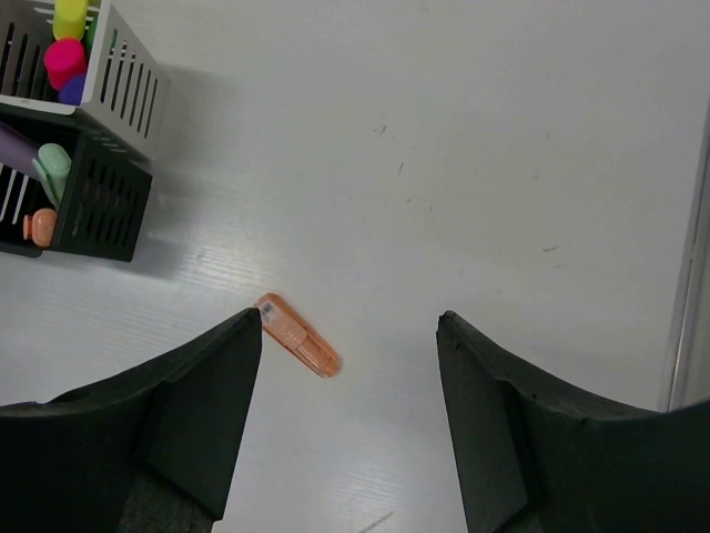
(1) Is the yellow marker at (72, 22) still farther away than 10cm along the line the tool tip is pointing?
Solution: Yes.
(2) Is the orange pen at (282, 322) still farther away than 5.9cm along the line the tool tip is pointing?
Solution: Yes.
(3) How far laterally do the gripper fingers have to travel to be aligned with the orange pen at (282, 322)? Use centimeters.
Solution: left by 6.1
(4) For alignment with the yellow marker at (72, 22), is a left correction of the hand required?
Solution: Yes.
